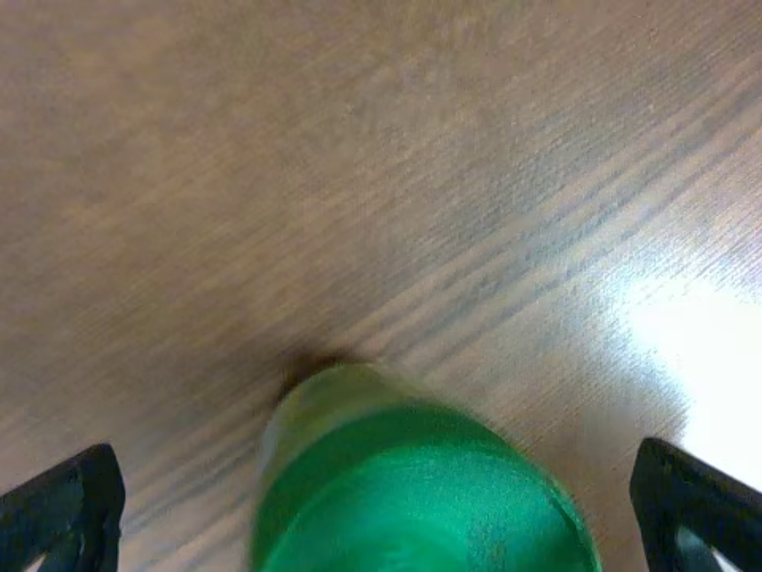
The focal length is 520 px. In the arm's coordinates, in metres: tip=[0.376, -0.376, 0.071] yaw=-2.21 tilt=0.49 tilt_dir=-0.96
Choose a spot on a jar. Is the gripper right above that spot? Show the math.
Jar: pixel (411, 493)
Where the gripper would land: (376, 469)
Offset right in the image ≈ 0.005 m
Offset up in the image ≈ -0.001 m
Image right, in the arm's axes = (cos(yaw), sin(yaw)) = (cos(-2.21), sin(-2.21)) = (-0.597, -0.803)
Image up, in the arm's axes = (-sin(yaw), cos(yaw)) = (0.803, -0.597)
Move = offset right × image right + offset up × image up = 0.005 × (-0.597, -0.803) + (-0.001) × (0.803, -0.597) = (-0.004, -0.003) m
Target = tip + move = (0.376, -0.376) + (-0.004, -0.003) = (0.372, -0.379) m
Length of the move = √((-0.004)² + (-0.003)²) = 0.005 m
Lined up (within 0.02 m)? 0.005 < 0.02, so yes
